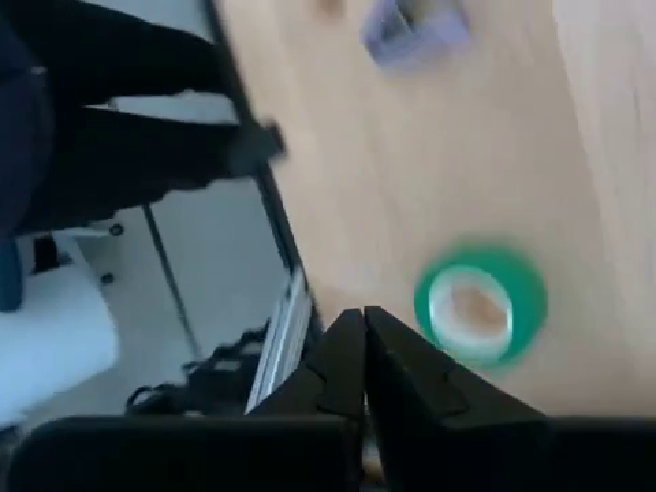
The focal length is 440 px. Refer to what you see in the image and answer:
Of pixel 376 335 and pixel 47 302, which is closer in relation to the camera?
pixel 376 335

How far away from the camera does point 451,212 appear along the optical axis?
240 mm

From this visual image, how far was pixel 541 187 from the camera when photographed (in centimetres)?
20.8

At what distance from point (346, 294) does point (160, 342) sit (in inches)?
55.10

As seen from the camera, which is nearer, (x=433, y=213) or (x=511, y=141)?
(x=511, y=141)

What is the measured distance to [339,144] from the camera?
27.4 centimetres

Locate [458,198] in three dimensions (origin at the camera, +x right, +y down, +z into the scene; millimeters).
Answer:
(69, -25, 236)

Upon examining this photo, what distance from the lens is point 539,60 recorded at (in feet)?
0.64

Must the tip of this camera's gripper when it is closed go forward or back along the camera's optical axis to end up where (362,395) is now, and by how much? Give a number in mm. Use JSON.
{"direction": "back", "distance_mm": 46}

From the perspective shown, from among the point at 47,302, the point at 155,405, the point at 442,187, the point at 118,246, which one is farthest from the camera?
the point at 118,246

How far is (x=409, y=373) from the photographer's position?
0.07 meters

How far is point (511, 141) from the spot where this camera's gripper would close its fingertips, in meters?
0.15

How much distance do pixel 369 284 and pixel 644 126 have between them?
166 millimetres

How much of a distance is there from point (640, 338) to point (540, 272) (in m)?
0.05

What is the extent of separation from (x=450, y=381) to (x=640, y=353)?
0.18 m

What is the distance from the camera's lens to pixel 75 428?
0.03 metres

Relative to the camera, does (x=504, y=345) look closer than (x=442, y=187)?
Yes

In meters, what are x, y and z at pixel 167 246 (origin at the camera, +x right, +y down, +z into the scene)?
(-0.505, 0.003, 1.369)

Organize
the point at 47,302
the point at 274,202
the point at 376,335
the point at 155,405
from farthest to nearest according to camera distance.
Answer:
the point at 47,302 > the point at 155,405 > the point at 274,202 > the point at 376,335

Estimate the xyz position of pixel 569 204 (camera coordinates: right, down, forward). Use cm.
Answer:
(11.0, -1.9, 20.3)

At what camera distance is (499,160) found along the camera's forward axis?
21.7 centimetres

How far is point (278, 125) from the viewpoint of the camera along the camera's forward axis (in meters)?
0.30

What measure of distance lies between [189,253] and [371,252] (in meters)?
1.12

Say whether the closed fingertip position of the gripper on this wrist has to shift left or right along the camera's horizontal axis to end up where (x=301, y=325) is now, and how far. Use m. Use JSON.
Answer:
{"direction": "left", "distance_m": 0.026}

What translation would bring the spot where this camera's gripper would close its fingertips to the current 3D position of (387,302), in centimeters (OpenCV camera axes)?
(3.0, 1.7, 17.5)

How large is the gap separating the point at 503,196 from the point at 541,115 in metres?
0.04

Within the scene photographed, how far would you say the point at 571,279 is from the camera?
211 millimetres
